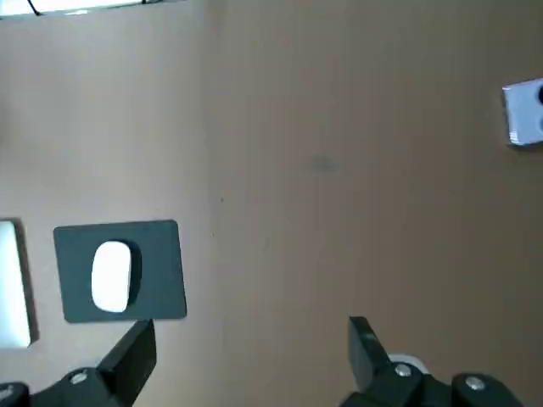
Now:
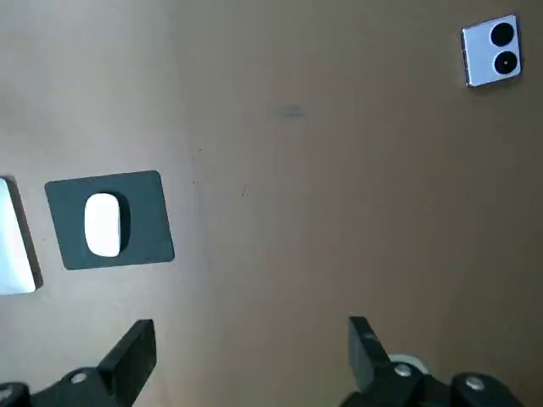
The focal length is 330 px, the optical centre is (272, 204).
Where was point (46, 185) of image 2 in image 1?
[55, 230]
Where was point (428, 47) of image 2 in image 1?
[466, 103]
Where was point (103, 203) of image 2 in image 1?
[115, 252]
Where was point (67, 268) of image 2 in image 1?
[68, 321]
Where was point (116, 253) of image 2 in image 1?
[123, 308]
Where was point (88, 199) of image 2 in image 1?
[99, 247]
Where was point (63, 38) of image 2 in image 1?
[89, 81]
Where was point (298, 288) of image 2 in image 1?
[321, 355]
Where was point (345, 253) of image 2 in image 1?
[375, 318]
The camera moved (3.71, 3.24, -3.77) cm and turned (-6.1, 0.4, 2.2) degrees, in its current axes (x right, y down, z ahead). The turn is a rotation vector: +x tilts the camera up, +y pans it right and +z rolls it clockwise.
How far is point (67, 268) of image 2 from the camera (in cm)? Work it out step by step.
Match in image 1: (68, 321)
Lens distortion: small
With the camera's turn undone = (68, 321) rotated by (6.1, -0.4, -2.2) degrees = (75, 291)
Shift in y = 291 - 268 = 23 px
Pixels from centre = 291 - 204 = 87 px
Depth = (focal length * move down - pixels from centre * move ahead) / shift = (330 * 3.24 - 87 * (-3.77)) / 23 = (1069.2 - (-327.99)) / 23 = 1397.19 / 23 = 60.7 cm
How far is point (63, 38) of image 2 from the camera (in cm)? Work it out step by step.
Match in image 1: (89, 81)
Lens distortion: small
With the camera's turn undone = (89, 81) rotated by (6.1, -0.4, -2.2) degrees = (72, 46)
Shift in x = 72 - 63 = 9 px, too small to triangulate
Estimated depth: about 52.2 cm
